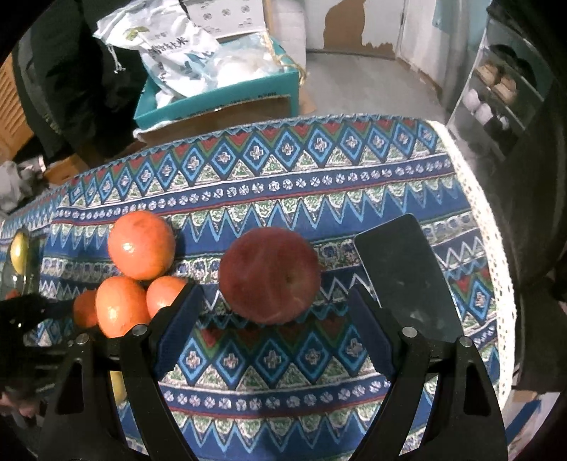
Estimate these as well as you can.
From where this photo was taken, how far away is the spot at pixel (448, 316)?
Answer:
14.0 cm
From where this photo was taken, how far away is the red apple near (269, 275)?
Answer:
12.9 cm
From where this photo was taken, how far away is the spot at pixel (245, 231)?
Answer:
20.9 cm
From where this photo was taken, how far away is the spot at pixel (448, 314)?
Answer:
14.1 cm
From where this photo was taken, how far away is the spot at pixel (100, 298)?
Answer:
13.3 cm
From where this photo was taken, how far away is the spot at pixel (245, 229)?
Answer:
21.0 cm
